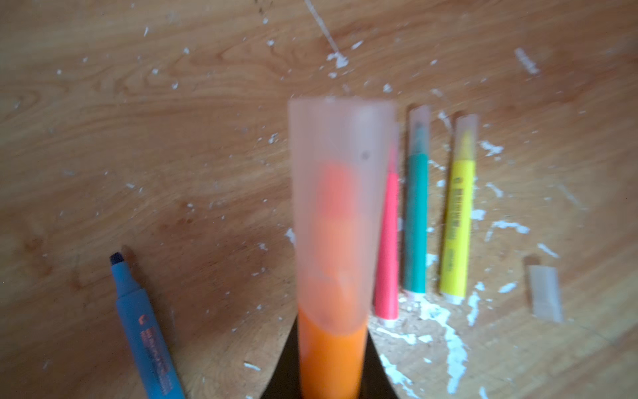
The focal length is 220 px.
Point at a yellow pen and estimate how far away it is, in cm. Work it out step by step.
Position in the image: (464, 161)
Endpoints: (451, 303), (465, 116)
Size in the image = sqrt((465 - 451)**2 + (303 - 116)**2) = 188 px
Actual size ~ 13.4 cm
Distance = focal length * actual size / size in the image = 220 * 13.4 / 188 = 15.7 cm
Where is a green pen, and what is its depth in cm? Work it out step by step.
Position in the image: (415, 266)
Endpoints: (414, 299), (418, 107)
Size in the image = sqrt((418 - 414)**2 + (299 - 107)**2) = 192 px
Actual size ~ 13.4 cm
Distance = focal length * actual size / size in the image = 220 * 13.4 / 192 = 15.4 cm
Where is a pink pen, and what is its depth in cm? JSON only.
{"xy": [386, 287], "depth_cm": 15.3}
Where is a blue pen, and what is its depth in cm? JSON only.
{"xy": [149, 349], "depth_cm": 13.2}
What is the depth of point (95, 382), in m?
0.138
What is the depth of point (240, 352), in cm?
14.8
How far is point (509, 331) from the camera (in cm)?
16.9
